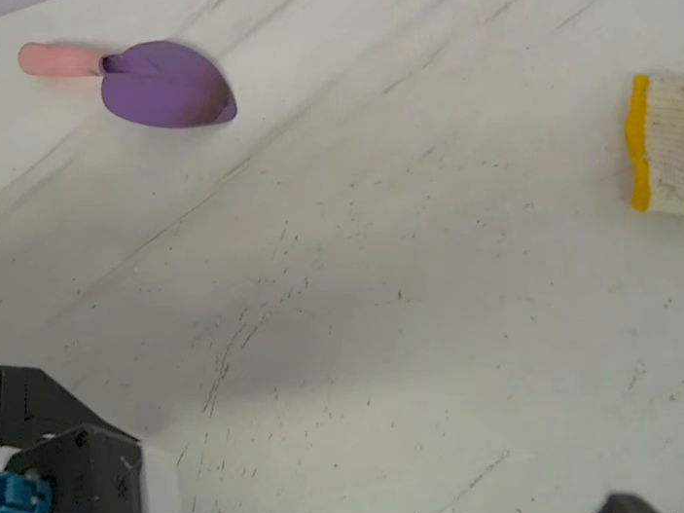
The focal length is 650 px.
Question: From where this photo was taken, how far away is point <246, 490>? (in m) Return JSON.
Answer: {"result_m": 0.331}

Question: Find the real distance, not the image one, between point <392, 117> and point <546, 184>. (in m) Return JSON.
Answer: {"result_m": 0.097}

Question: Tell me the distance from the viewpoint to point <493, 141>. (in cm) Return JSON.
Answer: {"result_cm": 36.7}

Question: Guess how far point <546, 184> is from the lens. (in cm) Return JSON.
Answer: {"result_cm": 34.8}

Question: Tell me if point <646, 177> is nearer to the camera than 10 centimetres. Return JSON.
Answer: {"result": false}

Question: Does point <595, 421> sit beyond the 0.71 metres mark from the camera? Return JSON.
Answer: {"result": false}

